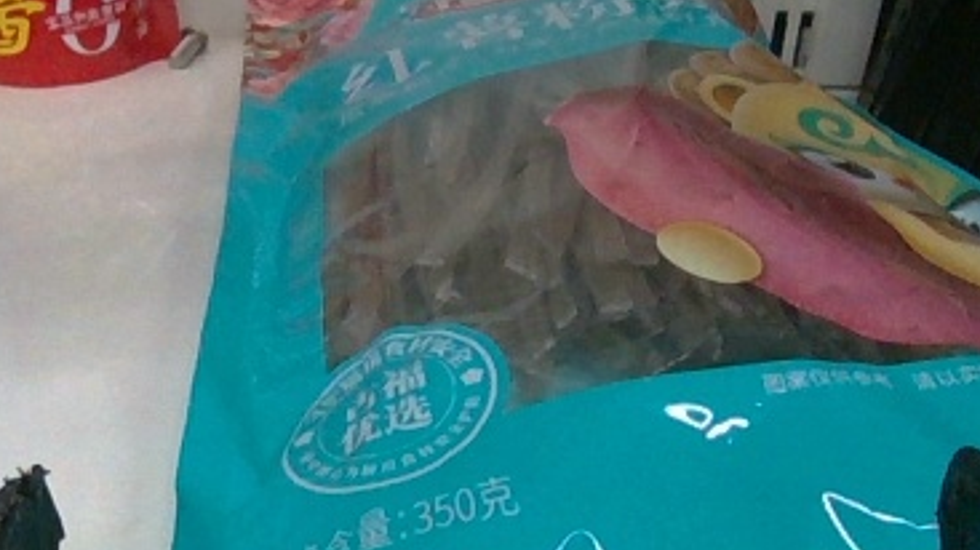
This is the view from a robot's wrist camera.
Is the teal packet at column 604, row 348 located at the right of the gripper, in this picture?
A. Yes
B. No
A

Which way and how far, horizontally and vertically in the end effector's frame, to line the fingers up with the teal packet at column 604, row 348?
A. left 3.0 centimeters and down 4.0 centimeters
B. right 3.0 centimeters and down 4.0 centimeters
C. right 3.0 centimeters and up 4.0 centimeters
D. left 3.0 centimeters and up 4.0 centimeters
B

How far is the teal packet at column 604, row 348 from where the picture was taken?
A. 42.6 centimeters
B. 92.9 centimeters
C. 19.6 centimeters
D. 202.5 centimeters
C

